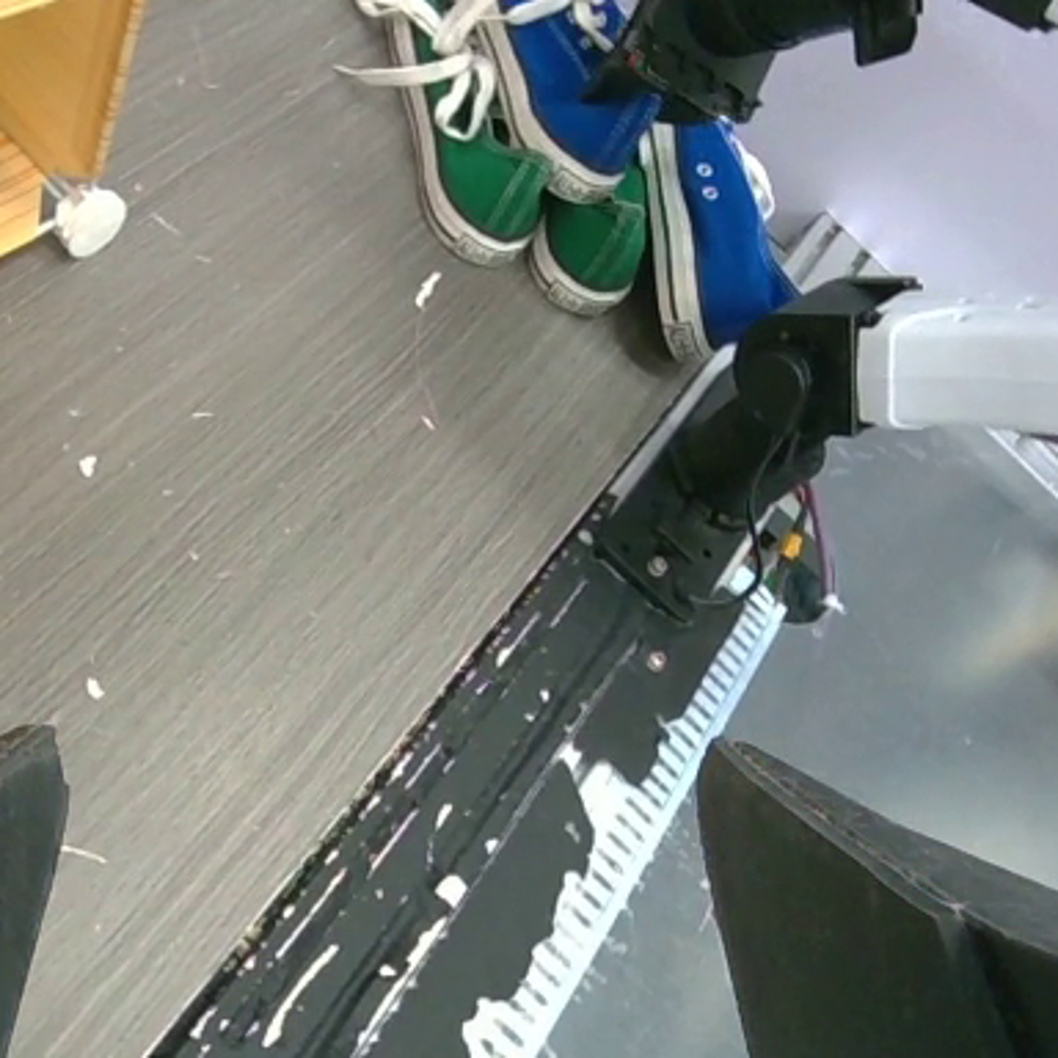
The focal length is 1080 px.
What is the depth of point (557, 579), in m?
0.575
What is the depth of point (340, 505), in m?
0.537
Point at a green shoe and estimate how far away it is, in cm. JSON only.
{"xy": [588, 252], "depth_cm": 62.9}
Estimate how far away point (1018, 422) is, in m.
0.476
